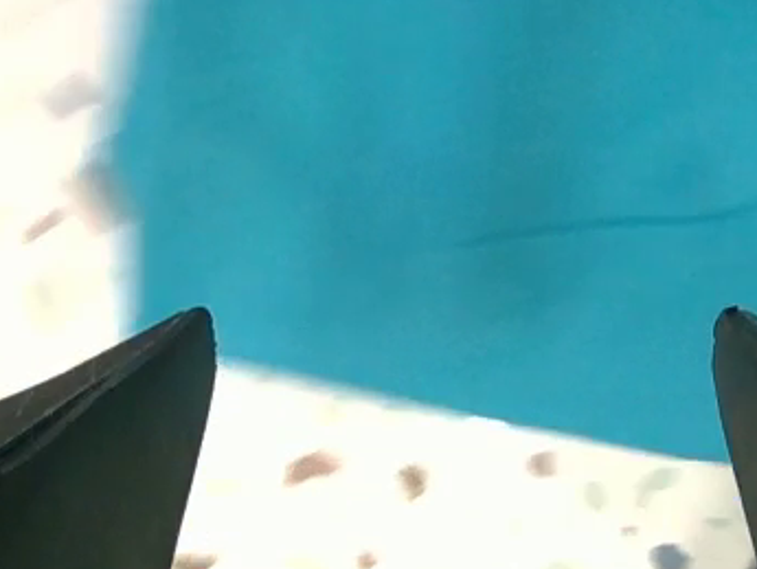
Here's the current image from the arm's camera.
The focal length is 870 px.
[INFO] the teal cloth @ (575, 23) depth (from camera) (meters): 0.223
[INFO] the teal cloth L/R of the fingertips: right
